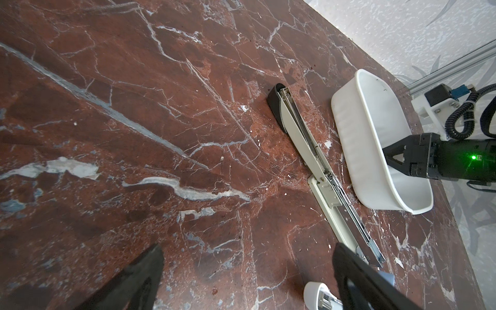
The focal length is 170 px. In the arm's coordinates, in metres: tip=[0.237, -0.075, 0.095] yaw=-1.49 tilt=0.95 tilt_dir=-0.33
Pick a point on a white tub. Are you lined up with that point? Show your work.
White tub: pixel (369, 116)
Where the gripper would land, going straight down: (199, 243)
Gap right in the picture ≈ 0.236 m
Gap up in the picture ≈ 0.165 m
Picture right, in the arm's axes = (cos(yaw), sin(yaw)) = (cos(-1.49), sin(-1.49)) = (0.081, -0.997)
Picture up, in the arm's axes = (-sin(yaw), cos(yaw)) = (0.997, 0.081)
Move = gap right × picture right + gap up × picture up = 0.236 × (0.081, -0.997) + 0.165 × (0.997, 0.081) = (0.184, -0.222) m
Target = tip + move = (0.237, -0.075) + (0.184, -0.222) = (0.421, -0.297) m
Distance to move = √(0.184² + (-0.222)²) = 0.288 m
Lined up (within 0.02 m)? 0.288 ≥ 0.02, so no
